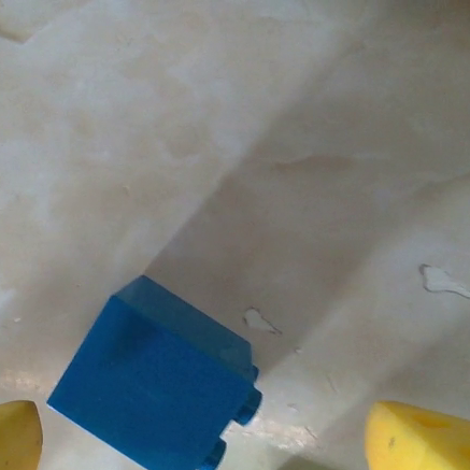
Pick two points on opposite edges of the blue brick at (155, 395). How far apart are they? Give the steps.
Physical size ≈ 4.2 cm
Edges: (120, 451), (207, 316)
Apparent size = √((207 − 120)² + (451 − 316)²) = 161 px
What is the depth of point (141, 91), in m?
0.119
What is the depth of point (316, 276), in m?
0.121
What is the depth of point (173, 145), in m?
0.120
